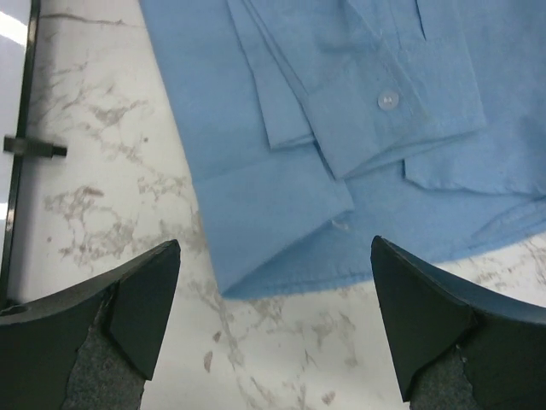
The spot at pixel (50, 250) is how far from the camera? Estimated at 28 cm.
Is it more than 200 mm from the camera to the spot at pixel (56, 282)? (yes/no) yes
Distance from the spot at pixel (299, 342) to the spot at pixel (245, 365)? Straight line: 5 cm.
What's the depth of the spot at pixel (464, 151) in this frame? Depth: 21 cm.
